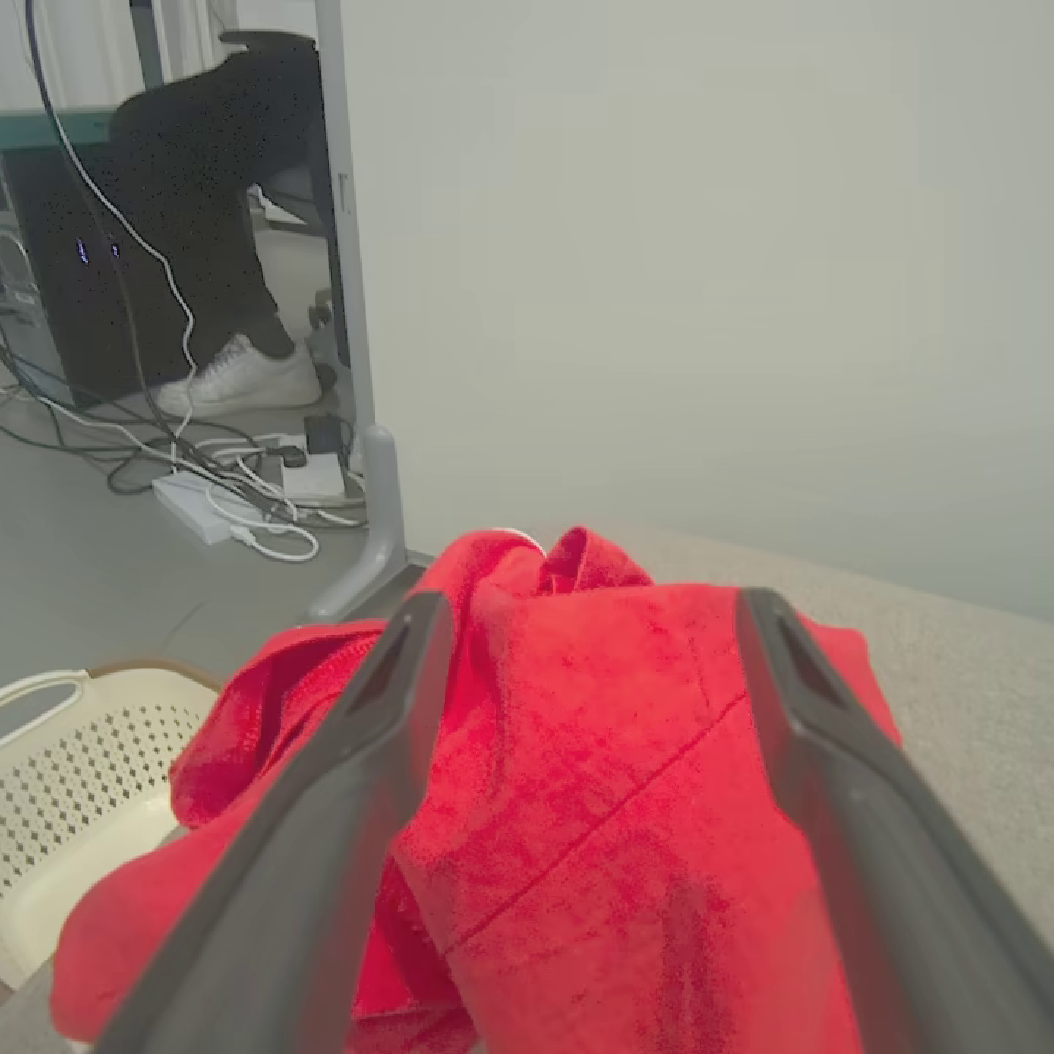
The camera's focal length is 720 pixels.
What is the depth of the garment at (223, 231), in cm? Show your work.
True size ≈ 43.5 cm
Edge pixels: (209, 71), (233, 332)
Size in the image = √((233 - 209)² + (332 - 71)²) = 262 px
Distance = focal length × true size / size in the image = 720 × 43.5 / 262 = 119.5 cm
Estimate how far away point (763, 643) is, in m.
0.092
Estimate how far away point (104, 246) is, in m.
1.262
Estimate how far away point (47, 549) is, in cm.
105.4
